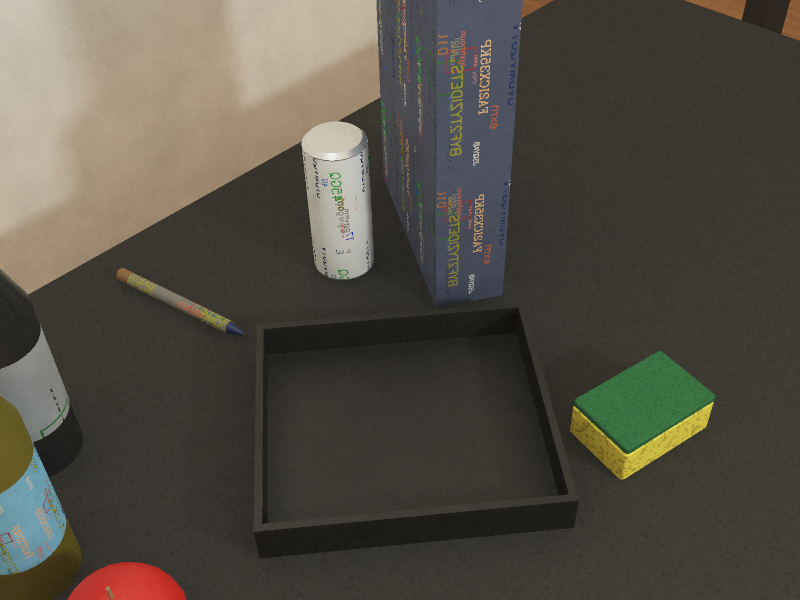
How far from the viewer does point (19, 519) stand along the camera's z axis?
573 mm

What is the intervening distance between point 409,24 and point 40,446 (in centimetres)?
40.5

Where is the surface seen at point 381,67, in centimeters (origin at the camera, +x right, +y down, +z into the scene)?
(-1.6, -20.7, 86.2)

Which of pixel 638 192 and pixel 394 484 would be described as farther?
pixel 638 192

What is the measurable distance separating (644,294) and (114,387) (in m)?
0.445

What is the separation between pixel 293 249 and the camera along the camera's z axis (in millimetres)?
882

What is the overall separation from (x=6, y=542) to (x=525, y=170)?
593 millimetres

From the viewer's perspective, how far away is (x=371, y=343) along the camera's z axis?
78.6cm

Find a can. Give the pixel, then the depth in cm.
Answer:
(339, 199), 78.5 cm

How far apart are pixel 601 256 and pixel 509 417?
21.1cm

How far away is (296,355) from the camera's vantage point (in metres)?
0.781

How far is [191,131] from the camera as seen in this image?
117.9 cm

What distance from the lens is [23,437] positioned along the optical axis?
0.558 m

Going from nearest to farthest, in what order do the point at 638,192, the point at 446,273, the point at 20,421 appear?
the point at 20,421 < the point at 446,273 < the point at 638,192

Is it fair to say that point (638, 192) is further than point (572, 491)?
Yes

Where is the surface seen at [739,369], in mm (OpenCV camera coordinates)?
(267, 55, 763)

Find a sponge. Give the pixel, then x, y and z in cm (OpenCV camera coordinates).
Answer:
(641, 414), at (17.1, 8.1, 68.5)

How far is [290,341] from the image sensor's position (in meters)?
0.775

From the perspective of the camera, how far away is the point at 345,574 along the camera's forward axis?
63.9 cm
